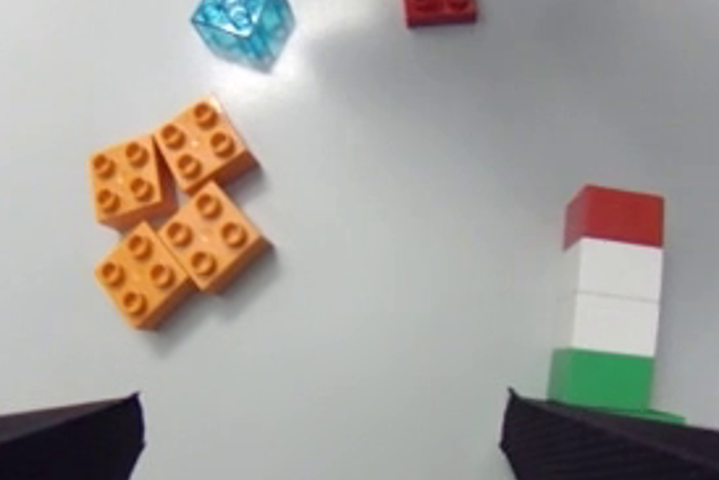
**Dragging the small orange plastic brick located at (x=208, y=234) to the right in the image: toward the centre or away from the centre?**
Toward the centre.

**If paint floods the photo upward from the bottom, does the blue brick located at (x=245, y=17) stay clear of it longer than the small orange plastic brick located at (x=208, y=234)?**
Yes.

